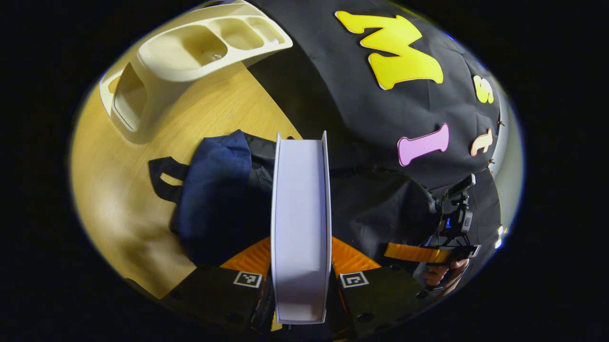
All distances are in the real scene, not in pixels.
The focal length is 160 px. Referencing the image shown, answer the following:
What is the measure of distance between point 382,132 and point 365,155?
0.466 ft

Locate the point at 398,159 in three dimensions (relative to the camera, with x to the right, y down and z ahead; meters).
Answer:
(0.412, -0.068, 0.558)

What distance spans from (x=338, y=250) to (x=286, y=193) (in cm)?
6.8

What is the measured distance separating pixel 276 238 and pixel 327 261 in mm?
38

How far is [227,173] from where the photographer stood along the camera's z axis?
7.51 inches

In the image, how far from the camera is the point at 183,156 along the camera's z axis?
0.519 feet

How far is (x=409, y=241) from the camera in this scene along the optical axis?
0.456ft

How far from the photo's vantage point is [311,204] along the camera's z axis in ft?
0.314

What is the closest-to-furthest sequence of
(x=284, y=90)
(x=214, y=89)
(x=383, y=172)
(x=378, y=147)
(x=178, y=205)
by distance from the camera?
(x=178, y=205) → (x=383, y=172) → (x=214, y=89) → (x=284, y=90) → (x=378, y=147)

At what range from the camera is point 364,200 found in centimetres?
17.3

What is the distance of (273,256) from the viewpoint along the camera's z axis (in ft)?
0.269

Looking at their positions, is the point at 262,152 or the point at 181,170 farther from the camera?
the point at 262,152

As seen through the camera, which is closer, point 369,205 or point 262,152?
point 369,205

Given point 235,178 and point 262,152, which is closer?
point 235,178

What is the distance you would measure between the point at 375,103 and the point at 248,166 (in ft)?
1.428

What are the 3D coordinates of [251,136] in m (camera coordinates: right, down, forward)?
(-0.088, -0.071, 0.238)

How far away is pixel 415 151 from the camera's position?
0.503 m

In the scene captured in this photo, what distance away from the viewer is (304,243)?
0.086 m

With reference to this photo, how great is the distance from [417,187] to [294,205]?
0.506ft

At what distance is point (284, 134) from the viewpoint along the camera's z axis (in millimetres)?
442

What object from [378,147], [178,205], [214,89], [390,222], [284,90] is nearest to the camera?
[178,205]

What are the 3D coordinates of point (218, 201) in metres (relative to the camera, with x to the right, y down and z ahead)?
(-0.111, 0.042, 0.170)

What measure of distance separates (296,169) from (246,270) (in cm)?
8.8
